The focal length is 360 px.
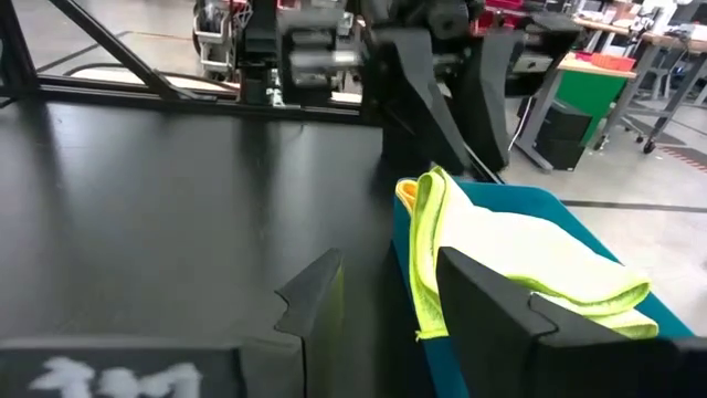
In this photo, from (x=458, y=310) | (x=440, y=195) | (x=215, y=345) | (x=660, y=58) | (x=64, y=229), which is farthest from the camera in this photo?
(x=660, y=58)

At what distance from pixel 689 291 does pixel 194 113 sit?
7.520 ft

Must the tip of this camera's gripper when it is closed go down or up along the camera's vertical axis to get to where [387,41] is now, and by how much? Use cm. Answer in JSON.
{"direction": "up", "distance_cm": 10.0}

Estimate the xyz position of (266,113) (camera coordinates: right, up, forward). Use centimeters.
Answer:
(-15.7, 15.6, 63.7)

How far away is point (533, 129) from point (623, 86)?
3.039ft

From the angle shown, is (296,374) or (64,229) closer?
(296,374)

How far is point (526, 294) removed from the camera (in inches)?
2.90

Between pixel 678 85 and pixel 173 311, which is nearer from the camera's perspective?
pixel 173 311

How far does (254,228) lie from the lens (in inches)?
15.24

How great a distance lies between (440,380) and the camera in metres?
0.257

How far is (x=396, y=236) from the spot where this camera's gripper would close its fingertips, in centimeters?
28.4

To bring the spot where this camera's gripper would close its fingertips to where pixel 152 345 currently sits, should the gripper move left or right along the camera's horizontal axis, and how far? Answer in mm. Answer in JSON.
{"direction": "left", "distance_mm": 31}

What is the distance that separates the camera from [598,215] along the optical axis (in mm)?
2223

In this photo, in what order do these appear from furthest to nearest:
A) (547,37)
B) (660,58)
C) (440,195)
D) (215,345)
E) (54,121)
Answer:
(660,58), (54,121), (440,195), (547,37), (215,345)

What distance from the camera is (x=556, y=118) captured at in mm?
2570

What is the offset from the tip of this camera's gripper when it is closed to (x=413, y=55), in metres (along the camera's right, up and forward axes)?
(0.020, 0.094, 0.077)

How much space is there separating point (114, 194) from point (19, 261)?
0.113m

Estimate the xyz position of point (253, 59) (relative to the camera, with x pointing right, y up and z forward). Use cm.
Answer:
(-16.8, 23.4, 58.8)

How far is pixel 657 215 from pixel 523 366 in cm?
300.3

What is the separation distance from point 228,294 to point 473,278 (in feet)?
0.895

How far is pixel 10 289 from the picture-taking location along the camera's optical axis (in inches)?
11.10

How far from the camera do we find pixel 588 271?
26.6 centimetres

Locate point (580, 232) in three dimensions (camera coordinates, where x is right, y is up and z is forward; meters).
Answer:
(0.227, -0.032, 0.359)

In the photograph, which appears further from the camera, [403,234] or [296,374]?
[403,234]

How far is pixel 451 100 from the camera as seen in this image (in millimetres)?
226

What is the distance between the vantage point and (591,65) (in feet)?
7.711

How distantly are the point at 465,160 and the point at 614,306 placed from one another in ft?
0.540
